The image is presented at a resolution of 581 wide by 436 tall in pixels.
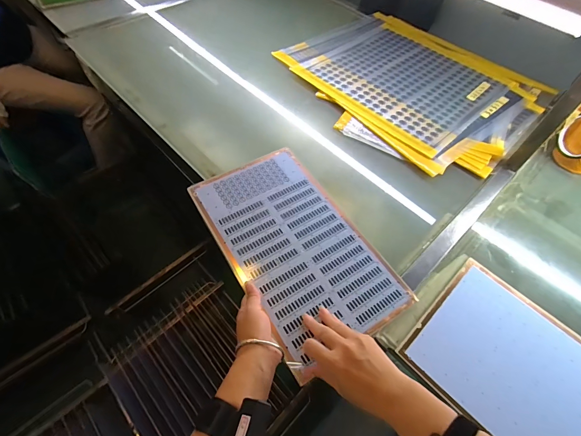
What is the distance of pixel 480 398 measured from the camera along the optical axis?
410mm

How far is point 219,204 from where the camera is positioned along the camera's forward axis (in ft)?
1.863

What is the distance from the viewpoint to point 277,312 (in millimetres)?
464

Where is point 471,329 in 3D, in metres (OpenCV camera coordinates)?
(0.274, 0.168, 0.453)

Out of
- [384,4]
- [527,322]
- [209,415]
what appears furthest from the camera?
[384,4]

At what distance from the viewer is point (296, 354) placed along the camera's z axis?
1.423 feet

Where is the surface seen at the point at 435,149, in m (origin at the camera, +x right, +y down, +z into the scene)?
(0.309, -0.144, 0.644)

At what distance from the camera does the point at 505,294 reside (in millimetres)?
484

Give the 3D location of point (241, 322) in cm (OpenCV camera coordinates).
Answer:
(-6.8, 14.4, 42.0)

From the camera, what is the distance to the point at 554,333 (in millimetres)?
450

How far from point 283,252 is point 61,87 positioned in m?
1.254

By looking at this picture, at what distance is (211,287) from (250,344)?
0.599 metres

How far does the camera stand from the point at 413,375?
42.4cm

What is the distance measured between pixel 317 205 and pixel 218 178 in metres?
0.201

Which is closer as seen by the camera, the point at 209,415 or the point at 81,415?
the point at 209,415

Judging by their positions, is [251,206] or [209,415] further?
[251,206]

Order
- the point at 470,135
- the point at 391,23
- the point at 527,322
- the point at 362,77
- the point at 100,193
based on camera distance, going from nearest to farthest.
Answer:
the point at 527,322 → the point at 470,135 → the point at 362,77 → the point at 391,23 → the point at 100,193

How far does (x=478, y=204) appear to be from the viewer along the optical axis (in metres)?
0.588

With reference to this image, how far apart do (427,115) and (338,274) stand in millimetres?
455

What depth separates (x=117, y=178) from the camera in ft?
4.547

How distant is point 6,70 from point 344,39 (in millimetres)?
1126

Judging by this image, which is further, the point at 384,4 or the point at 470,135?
the point at 384,4

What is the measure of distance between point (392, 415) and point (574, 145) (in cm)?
64.1
